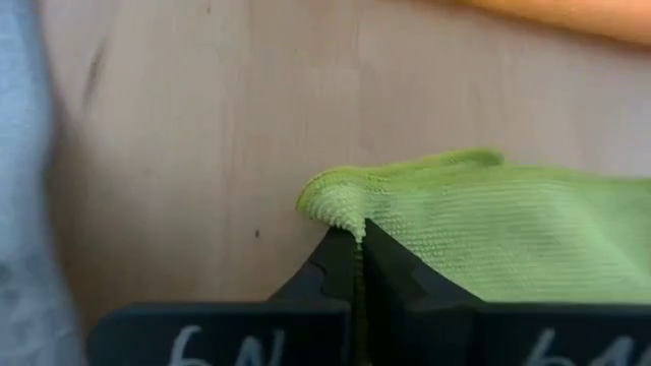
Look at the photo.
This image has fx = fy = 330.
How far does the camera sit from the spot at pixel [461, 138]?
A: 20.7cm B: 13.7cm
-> B
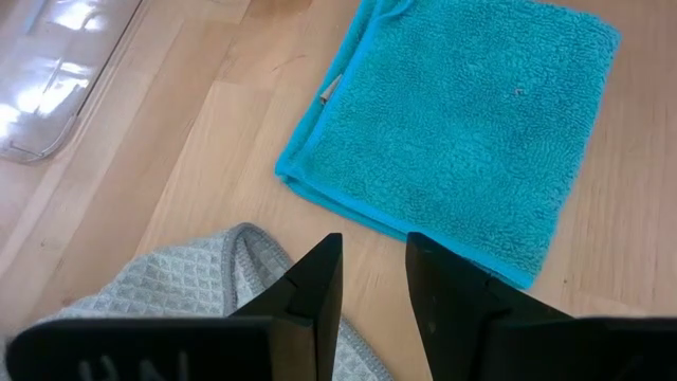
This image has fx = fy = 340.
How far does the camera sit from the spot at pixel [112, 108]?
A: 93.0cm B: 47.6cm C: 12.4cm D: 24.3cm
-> D
